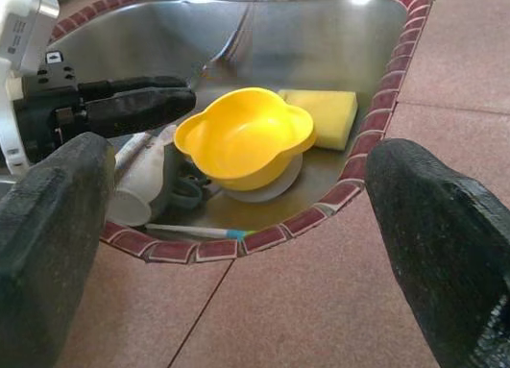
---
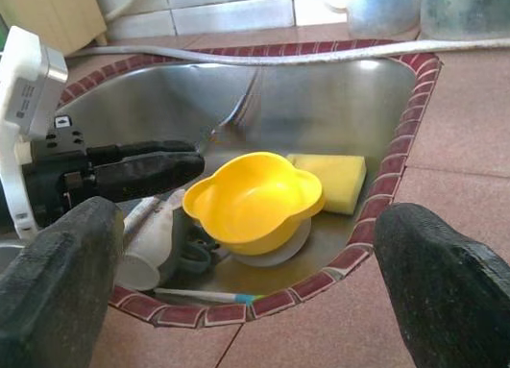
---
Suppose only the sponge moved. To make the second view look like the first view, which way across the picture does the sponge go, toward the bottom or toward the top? toward the top
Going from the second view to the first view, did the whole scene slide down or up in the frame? up
